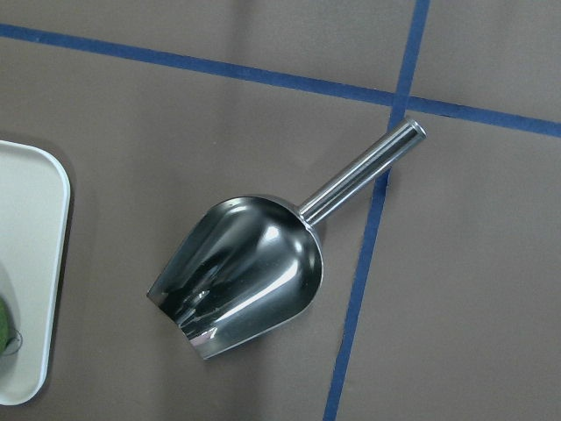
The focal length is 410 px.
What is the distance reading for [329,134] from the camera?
30.8 centimetres

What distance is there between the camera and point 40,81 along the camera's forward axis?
0.323 m

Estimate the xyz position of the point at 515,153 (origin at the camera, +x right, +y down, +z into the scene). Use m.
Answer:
(0.173, -0.041, 0.299)

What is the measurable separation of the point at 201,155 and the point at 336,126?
0.107 m

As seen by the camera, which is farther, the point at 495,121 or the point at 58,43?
the point at 58,43

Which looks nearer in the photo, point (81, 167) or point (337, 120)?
point (337, 120)

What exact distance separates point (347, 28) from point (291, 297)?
20.2cm

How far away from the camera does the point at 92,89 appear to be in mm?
320

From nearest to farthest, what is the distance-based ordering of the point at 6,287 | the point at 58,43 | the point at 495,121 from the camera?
the point at 495,121 → the point at 58,43 → the point at 6,287

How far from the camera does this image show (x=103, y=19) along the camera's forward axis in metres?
0.314

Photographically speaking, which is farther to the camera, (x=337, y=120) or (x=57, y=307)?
(x=57, y=307)

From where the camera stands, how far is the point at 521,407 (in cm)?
31.8

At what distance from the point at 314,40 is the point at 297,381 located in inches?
10.56

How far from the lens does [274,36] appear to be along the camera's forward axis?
30.5 centimetres

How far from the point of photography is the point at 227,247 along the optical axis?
29.6 centimetres

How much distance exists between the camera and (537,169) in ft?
0.980

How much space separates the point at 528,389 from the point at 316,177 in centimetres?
23.5

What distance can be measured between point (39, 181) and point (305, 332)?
0.815ft

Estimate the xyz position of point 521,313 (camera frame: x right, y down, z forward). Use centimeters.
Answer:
(18.5, 8.0, 31.1)

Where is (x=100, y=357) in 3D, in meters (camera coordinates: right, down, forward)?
(-0.154, 0.126, 0.344)

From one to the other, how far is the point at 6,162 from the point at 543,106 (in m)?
0.418

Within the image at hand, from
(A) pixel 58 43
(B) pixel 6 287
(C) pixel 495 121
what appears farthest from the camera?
(B) pixel 6 287

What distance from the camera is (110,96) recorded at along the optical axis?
1.049ft
